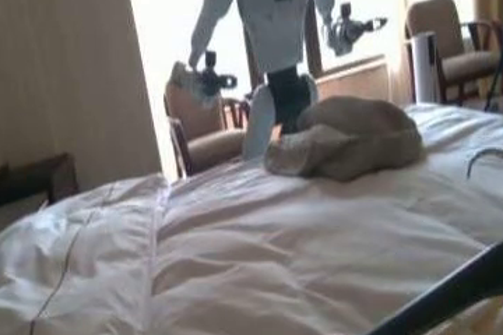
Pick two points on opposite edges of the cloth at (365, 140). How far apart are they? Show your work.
Real size ~ 37.7 cm
Edges: (296, 133), (421, 147)
Size in pixels = sqrt((421 - 296)**2 + (147 - 133)**2) = 126 px
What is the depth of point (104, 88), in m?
3.35
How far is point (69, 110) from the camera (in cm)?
333.6
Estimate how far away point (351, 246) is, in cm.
81.6
